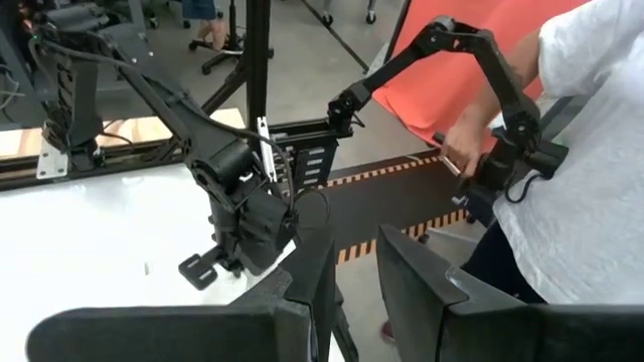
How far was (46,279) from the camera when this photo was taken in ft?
1.805

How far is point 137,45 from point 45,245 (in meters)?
0.435

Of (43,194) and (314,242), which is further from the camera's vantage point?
(43,194)

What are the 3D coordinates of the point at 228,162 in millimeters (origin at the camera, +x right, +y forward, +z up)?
(-122, 414, 28)

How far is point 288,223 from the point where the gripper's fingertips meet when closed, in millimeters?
342

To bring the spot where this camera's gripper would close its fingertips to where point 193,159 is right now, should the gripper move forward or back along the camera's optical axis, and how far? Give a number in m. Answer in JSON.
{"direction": "forward", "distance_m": 0.302}

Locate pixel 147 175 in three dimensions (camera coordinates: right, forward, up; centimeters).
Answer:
(-40.9, 74.8, 2.0)

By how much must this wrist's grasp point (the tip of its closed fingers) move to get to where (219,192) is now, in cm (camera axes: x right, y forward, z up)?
(-14.4, 30.5, 0.8)

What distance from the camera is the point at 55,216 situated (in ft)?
2.076

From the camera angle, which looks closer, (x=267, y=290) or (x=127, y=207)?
(x=267, y=290)

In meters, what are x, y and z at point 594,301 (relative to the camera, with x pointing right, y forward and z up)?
(0.446, 0.534, -0.194)

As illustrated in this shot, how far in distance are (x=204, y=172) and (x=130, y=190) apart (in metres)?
0.408

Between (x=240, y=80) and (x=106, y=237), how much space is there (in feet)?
1.372

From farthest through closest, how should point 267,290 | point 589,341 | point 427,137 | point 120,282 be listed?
1. point 427,137
2. point 120,282
3. point 267,290
4. point 589,341

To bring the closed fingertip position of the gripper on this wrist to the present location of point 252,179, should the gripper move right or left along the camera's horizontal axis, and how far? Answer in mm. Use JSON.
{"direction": "left", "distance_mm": 110}

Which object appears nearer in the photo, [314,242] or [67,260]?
[314,242]

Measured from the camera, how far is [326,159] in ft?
3.299

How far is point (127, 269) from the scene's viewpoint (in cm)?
58.6

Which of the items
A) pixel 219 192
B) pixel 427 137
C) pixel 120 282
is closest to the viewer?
pixel 219 192

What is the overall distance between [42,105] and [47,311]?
174.1 centimetres

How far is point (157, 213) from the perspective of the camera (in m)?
0.681

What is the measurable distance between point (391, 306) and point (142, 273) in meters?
0.625

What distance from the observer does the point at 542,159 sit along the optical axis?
589 millimetres

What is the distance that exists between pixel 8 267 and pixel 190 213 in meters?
0.302

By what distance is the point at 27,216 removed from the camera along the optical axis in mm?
622

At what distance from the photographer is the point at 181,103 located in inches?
16.28

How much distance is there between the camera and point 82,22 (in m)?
0.414
